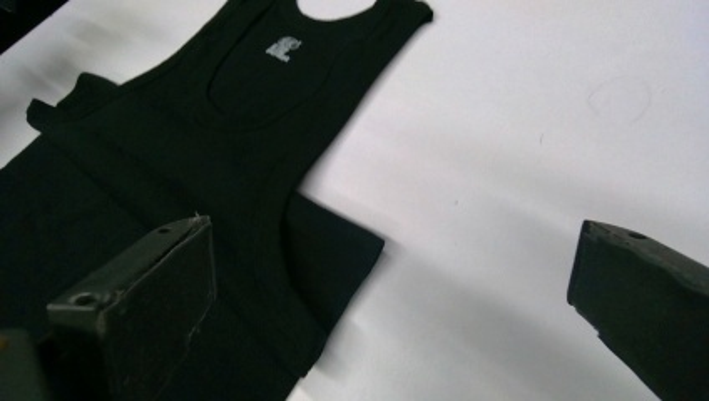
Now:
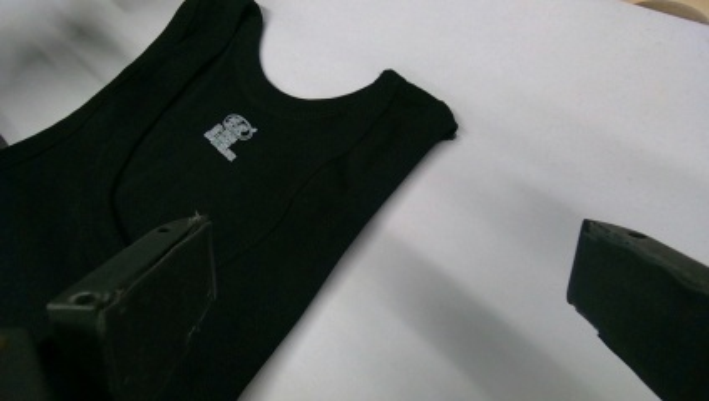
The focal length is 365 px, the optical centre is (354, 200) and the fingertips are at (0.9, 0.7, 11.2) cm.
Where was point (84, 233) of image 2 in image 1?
[192, 113]
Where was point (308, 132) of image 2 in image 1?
[336, 35]
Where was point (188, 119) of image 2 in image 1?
[253, 45]
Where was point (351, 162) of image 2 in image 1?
[366, 44]
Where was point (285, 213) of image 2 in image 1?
[326, 79]
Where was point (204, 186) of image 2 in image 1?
[270, 77]
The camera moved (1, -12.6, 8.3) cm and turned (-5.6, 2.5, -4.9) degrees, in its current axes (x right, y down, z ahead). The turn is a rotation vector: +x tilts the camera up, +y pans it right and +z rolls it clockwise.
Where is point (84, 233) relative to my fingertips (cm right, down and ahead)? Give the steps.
Match in image 1: (192, 113)
Lens distortion: small
With the camera's turn undone = (192, 113) rotated by (5.6, -2.5, 4.9) degrees = (177, 57)
Shift in y = 57 - 233 = -176 px
Pixels from centre = 57 - 200 = -143 px
Depth = (focal length * move down - pixels from centre * move ahead) / shift = (365 * (-12.6) - (-143) * 8.3) / (-176) = (-4599 - (-1186.9)) / (-176) = -3412.1 / (-176) = 19.4 cm
Right of the camera ~ -14.5 cm
Down from the camera ~ 1.8 cm
Offset = (right, down, depth) - fingertips = (-14.5, 1.8, 19.4) - (0.9, 0.7, 11.2) = (-15.4, 1.1, 8.2) cm
Between the fingers? no
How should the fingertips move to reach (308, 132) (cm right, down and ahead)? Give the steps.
Match in image 1: (336, 35)
Lens distortion: small
With the camera's turn undone = (336, 35) rotated by (5.6, -2.5, 4.9) degrees = (335, -12)
Shift in y = -12 - 132 = -144 px
Pixels from centre = -12 - 200 = -212 px
Depth = (focal length * move down - pixels from centre * move ahead) / shift = (365 * (-12.6) - (-212) * 8.3) / (-144) = (-4599 - (-1759.6)) / (-144) = -2839.4 / (-144) = 19.7 cm
Right of the camera = (x - centre x) * depth / focal length = (308 - 354) * 19.7 / 365 = -2.5 cm
Down from the camera = (y - centre y) * depth / focal length = (132 - 200) * 19.7 / 365 = -3.7 cm
Offset = (right, down, depth) - fingertips = (-2.5, -3.7, 19.7) - (0.9, 0.7, 11.2) = (-3.4, -4.4, 8.5) cm
Between the fingers? no
